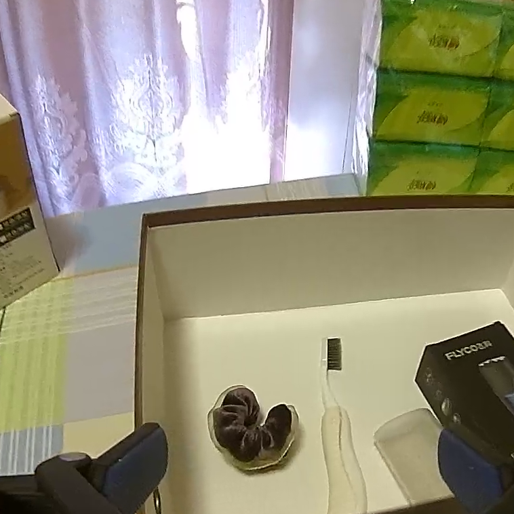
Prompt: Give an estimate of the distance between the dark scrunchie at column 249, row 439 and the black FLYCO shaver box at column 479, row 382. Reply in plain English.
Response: Somewhere around 0.174 m.

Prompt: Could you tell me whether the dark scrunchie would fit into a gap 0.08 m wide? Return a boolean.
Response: true

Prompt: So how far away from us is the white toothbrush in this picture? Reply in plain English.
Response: About 0.338 m.

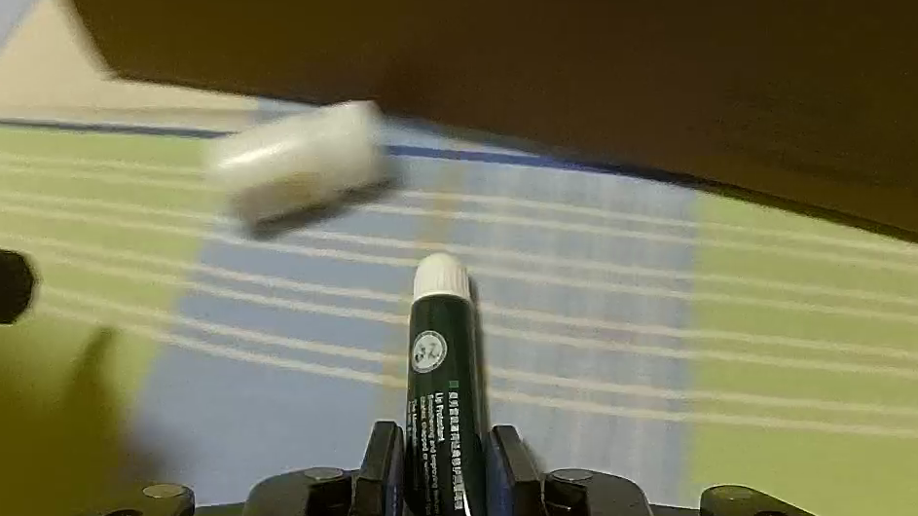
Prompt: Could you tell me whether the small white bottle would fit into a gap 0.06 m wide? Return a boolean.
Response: true

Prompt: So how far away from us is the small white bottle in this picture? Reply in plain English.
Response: About 0.200 m.

